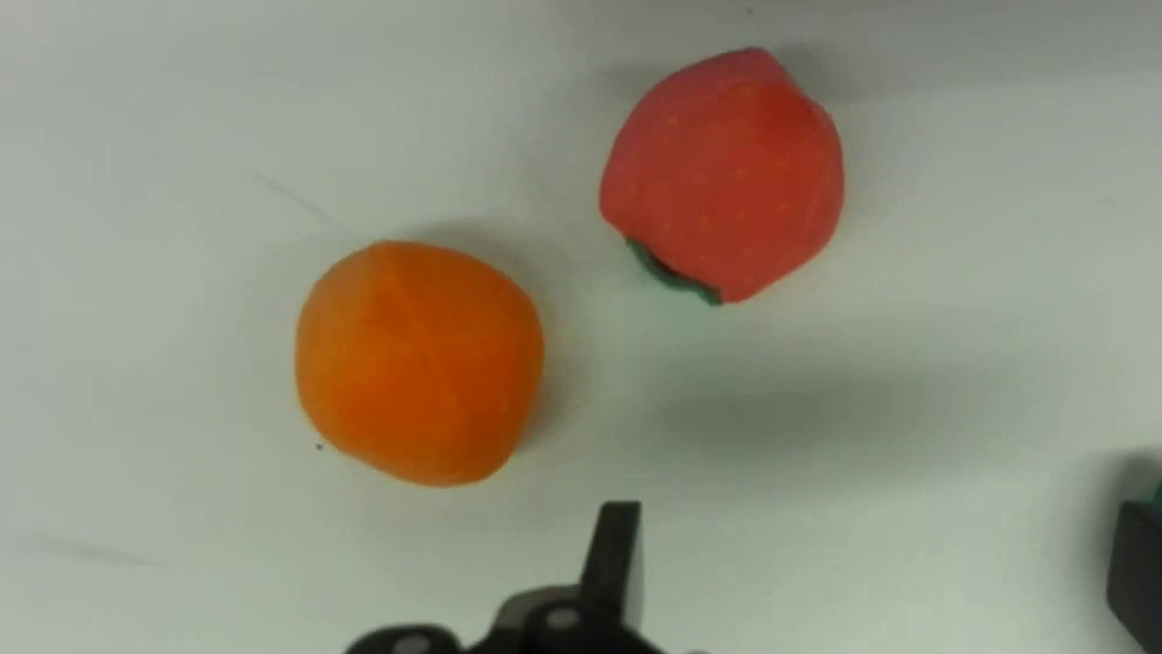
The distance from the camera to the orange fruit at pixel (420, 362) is 18.8 centimetres.
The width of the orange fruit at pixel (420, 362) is 5.6 centimetres.
